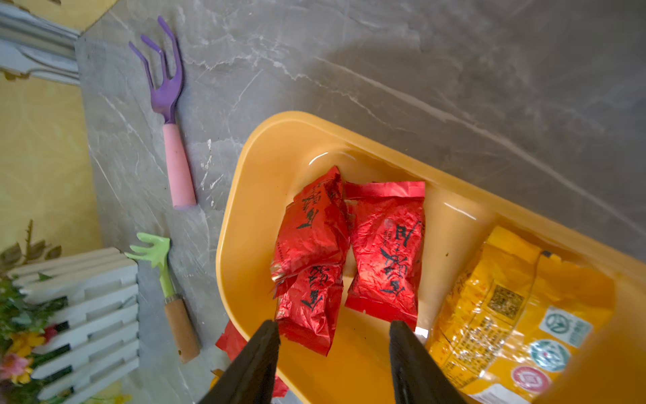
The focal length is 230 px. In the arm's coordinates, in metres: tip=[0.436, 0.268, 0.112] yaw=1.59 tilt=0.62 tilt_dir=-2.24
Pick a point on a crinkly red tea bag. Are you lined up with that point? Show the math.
Crinkly red tea bag: pixel (313, 241)
Where the gripper would land if it went straight down: (378, 277)
Gap right in the image ≈ -0.032 m
Gap up in the image ≈ 0.026 m
Image right, in the arm's axes = (cos(yaw), sin(yaw)) = (cos(1.59), sin(1.59)) = (-0.019, 1.000)
Image up, in the arm's axes = (-sin(yaw), cos(yaw)) = (-1.000, -0.019)
Move = gap right × image right + gap up × image up = -0.032 × (-0.019, 1.000) + 0.026 × (-1.000, -0.019) = (-0.025, -0.032) m
New position = tip + move = (0.436, 0.268) + (-0.025, -0.032) = (0.411, 0.236) m
Distance to move = √((-0.025)² + (-0.032)²) = 0.041 m
Lined up (within 0.02 m)? 0.041 ≥ 0.02, so no
